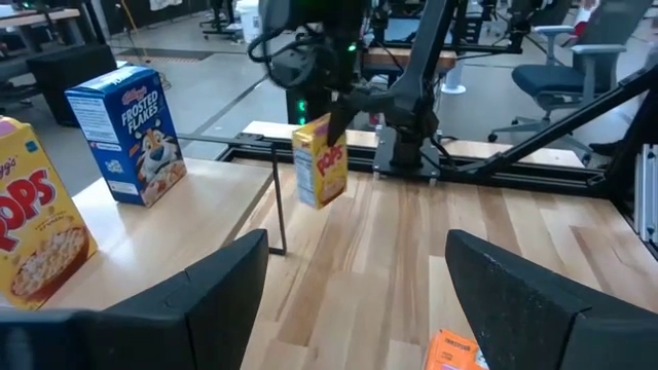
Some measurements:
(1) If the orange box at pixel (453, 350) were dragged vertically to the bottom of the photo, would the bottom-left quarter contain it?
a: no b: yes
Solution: a
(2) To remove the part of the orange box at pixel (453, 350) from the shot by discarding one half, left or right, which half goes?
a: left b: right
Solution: b
